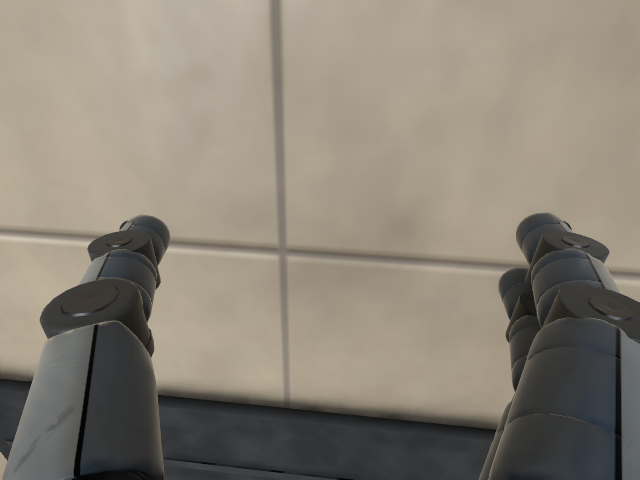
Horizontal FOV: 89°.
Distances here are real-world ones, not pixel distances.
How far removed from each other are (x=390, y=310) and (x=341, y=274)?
0.051m

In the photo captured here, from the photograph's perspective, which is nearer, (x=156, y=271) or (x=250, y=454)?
(x=156, y=271)

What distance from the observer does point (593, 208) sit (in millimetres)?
208

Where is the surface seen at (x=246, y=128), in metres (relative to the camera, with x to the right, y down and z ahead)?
(-0.047, -0.071, 0.205)

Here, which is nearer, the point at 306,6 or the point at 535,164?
the point at 306,6

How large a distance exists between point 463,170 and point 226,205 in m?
0.161

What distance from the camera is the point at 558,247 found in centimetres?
9.0

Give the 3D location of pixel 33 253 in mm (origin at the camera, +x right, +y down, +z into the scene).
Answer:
(-236, 11, 266)

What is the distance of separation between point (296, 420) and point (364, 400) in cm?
6.8

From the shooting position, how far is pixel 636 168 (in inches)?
7.66

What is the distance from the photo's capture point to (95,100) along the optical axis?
8.08 inches

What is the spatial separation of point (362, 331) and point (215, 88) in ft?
0.690

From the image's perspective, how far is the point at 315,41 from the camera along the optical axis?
0.180 metres

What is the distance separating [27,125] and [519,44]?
307mm

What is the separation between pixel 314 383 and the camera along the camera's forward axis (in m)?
0.307

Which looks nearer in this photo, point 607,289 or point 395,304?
point 607,289

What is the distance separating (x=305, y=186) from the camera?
0.718ft

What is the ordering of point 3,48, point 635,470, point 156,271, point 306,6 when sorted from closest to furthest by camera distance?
1. point 635,470
2. point 156,271
3. point 306,6
4. point 3,48

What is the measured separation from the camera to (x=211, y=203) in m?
0.231

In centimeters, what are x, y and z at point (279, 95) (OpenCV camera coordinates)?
(-2.4, -8.7, 19.4)

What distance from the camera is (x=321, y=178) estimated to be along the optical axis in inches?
8.47

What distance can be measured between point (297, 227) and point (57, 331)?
0.171 meters

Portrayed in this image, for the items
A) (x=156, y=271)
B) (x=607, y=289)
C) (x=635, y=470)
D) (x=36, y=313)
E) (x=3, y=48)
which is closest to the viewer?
(x=635, y=470)
